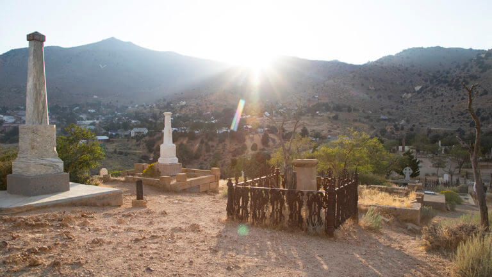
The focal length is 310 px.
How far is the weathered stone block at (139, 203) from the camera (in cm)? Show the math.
Endpoints: (131, 203), (146, 203)
True size ≈ 39.1 cm
Size in pixels = 146 − 131 = 15 px
Distance from the camera = focal length × true size ÷ size in pixels = 310 × 39.1 ÷ 15 = 808.1 cm
